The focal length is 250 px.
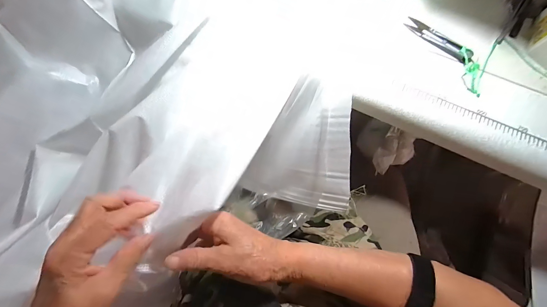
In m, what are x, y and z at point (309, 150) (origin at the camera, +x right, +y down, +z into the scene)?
(0.049, -0.005, 0.349)

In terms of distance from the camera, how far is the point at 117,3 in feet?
1.185

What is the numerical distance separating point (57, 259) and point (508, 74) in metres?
0.534

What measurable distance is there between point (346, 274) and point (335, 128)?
16.7 cm

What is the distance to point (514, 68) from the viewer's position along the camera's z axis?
0.338 metres

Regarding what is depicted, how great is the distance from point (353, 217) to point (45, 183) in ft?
1.640

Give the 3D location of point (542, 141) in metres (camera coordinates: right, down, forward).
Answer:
(0.319, -0.014, 0.302)

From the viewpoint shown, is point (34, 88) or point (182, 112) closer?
point (182, 112)

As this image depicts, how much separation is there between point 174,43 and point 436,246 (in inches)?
36.14

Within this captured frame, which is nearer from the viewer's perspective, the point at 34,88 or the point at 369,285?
the point at 369,285

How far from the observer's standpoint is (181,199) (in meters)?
0.281

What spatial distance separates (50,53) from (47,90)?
0.055m

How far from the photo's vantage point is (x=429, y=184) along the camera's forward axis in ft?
2.805

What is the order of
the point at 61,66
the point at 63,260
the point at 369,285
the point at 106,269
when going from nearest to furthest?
the point at 63,260, the point at 106,269, the point at 369,285, the point at 61,66

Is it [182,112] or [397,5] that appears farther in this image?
[397,5]

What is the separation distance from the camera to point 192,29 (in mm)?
334

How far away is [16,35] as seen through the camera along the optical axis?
35.6 cm

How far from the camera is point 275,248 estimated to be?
261 millimetres

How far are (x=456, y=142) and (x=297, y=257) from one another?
25.1 cm

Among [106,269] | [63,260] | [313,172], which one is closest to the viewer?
[63,260]

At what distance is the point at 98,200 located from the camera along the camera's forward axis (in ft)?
0.761

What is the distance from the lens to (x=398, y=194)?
0.496m

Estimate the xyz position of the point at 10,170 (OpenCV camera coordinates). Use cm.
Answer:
(-38.7, 2.5, 37.4)
